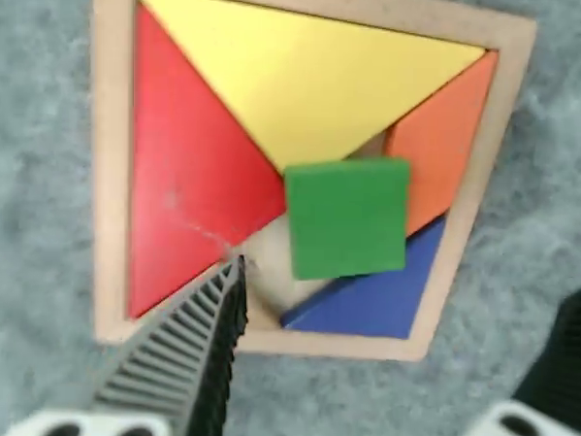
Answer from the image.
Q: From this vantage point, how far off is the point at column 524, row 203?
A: 6.5 in.
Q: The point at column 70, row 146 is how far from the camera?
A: 5.4 in.
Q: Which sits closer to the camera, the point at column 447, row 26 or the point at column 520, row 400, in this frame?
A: The point at column 520, row 400.
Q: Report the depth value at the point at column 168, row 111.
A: 5.0 in.
